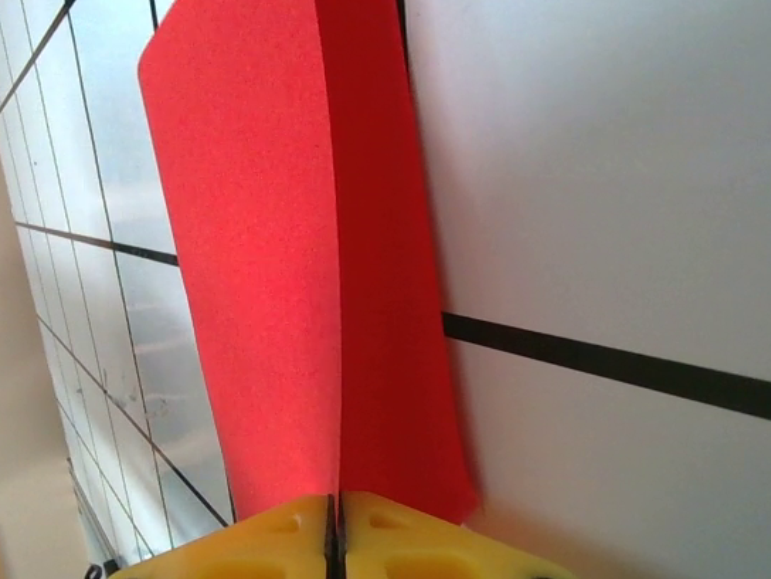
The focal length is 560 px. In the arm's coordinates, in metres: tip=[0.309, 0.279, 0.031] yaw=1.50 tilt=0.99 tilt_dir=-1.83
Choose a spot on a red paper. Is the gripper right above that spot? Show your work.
Red paper: at (272, 74)
Going straight down, the gripper lands at: (423, 483)
Error right in the picture ≈ -0.027 m
Error up in the picture ≈ 0.072 m
Picture right, in the arm's axes = (cos(yaw), sin(yaw)) = (cos(1.50), sin(1.50)) = (0.071, 0.997)
Picture up, in the arm's axes = (-sin(yaw), cos(yaw)) = (-0.997, 0.071)
Move = error right · picture right + error up · picture up = -0.027 · (0.071, 0.997) + 0.072 · (-0.997, 0.071) = (-0.074, -0.022) m
Target = tip + move = (0.309, 0.279) + (-0.074, -0.022) = (0.235, 0.257) m
Length of the move = √((-0.074)² + (-0.022)²) = 0.077 m
Lined up (within 0.02 m)? 0.077 ≥ 0.02, so no
